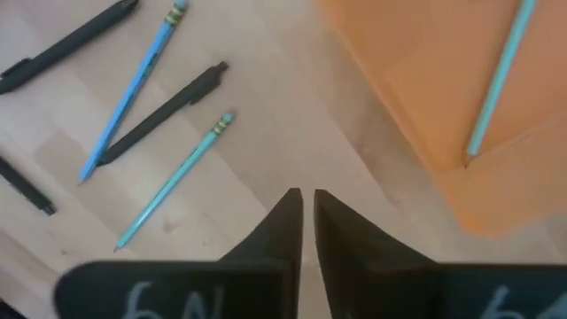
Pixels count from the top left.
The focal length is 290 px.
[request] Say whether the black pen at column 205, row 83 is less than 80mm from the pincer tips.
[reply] No.
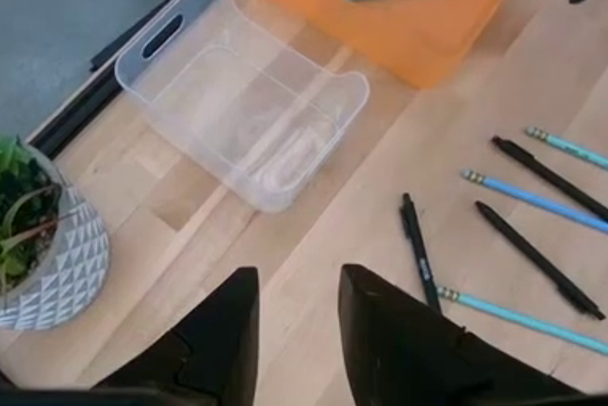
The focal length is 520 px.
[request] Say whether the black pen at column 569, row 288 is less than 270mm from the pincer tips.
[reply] No.
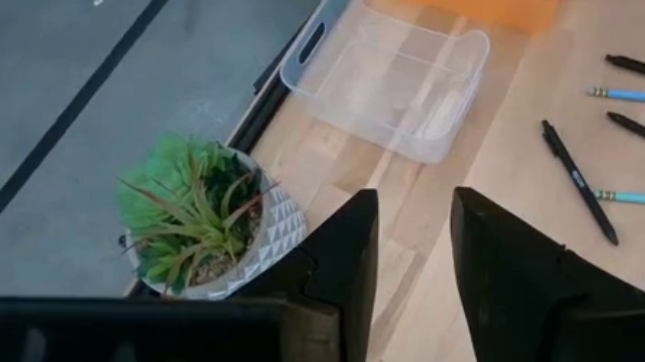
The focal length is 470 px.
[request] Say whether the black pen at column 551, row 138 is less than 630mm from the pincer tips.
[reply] Yes.
